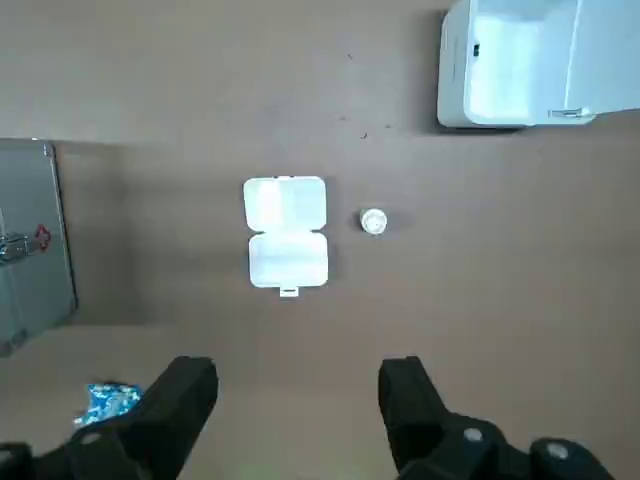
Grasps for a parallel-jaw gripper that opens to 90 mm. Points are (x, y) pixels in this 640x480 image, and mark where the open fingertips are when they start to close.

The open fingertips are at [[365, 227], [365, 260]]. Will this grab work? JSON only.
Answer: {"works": false, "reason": "finger_hits_object"}

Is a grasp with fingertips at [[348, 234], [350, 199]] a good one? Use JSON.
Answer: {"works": false, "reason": "misses"}

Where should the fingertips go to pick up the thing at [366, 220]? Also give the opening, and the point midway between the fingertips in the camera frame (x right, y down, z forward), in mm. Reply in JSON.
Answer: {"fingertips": [[356, 229], [386, 206]], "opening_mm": 52, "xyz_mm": [66, -36, 531]}

